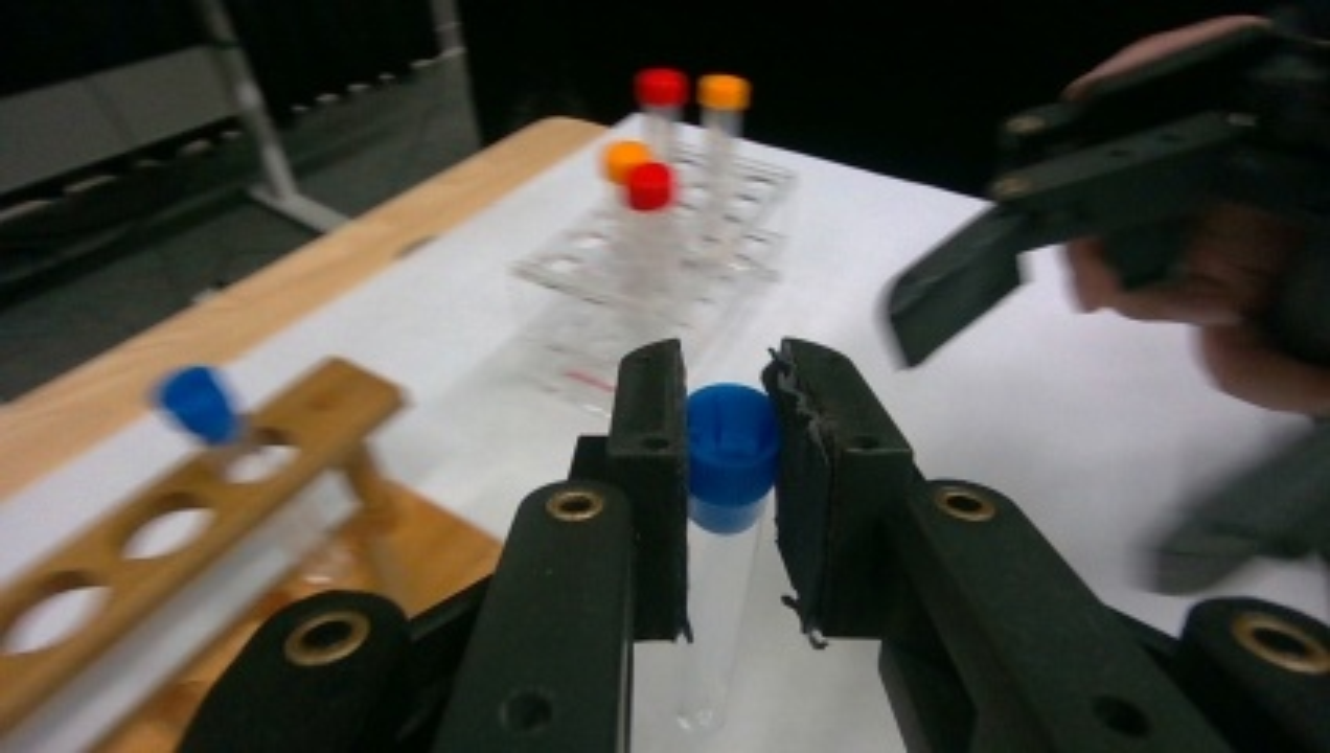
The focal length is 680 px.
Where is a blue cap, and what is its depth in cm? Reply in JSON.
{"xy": [192, 400], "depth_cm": 17.7}
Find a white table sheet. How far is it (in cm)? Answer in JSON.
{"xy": [1058, 409], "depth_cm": 34.6}
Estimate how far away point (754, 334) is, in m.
0.39
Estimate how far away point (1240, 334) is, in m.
0.19
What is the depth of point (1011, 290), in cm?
17.4
